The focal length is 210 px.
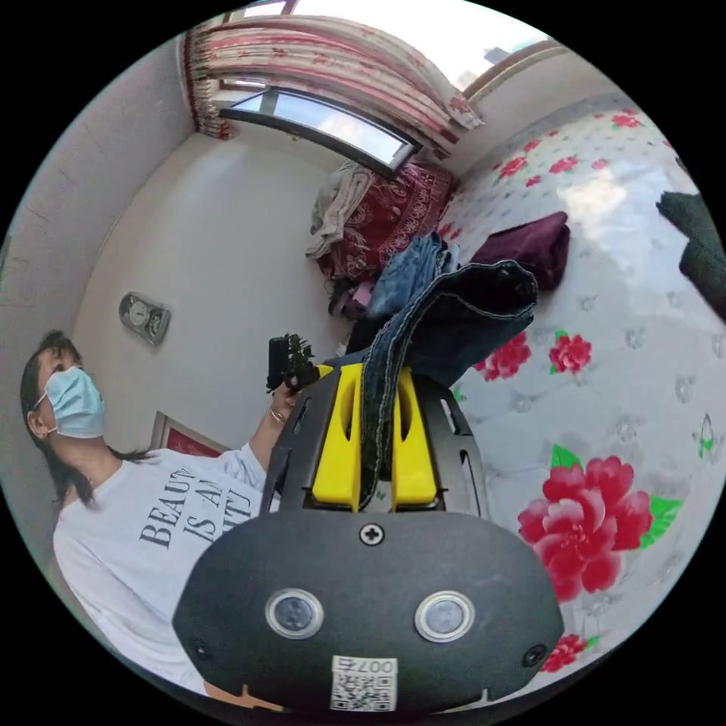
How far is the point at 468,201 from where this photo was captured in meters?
0.83

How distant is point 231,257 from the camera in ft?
3.84

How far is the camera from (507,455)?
30.2 centimetres

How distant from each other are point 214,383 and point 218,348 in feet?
0.87

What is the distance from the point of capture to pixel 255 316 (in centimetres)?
133.0

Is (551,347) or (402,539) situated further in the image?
(551,347)

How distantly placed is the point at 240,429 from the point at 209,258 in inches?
50.63

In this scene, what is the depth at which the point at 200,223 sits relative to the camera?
3.298 feet

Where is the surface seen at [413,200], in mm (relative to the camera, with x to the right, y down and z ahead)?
(294, -1047, 1035)

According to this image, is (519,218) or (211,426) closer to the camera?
(519,218)

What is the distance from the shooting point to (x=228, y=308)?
1.25 metres

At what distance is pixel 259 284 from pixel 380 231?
2.834 ft

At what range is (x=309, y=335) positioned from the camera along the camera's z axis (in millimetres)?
1470

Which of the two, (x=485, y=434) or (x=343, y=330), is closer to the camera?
(x=485, y=434)

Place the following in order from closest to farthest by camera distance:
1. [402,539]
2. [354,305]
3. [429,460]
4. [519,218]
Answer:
1. [402,539]
2. [429,460]
3. [519,218]
4. [354,305]

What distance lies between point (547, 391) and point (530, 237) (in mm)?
354

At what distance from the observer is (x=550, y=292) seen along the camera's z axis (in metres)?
0.33

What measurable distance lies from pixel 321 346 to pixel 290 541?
1.51 m

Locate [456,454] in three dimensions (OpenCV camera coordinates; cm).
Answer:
(3.2, 2.9, 6.8)

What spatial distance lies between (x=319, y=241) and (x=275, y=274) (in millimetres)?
389

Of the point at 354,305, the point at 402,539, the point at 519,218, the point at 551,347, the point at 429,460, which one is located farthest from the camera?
the point at 354,305

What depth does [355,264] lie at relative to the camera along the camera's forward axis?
1087 millimetres

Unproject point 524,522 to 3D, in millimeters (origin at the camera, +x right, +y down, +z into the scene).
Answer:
(236, 222, 216)
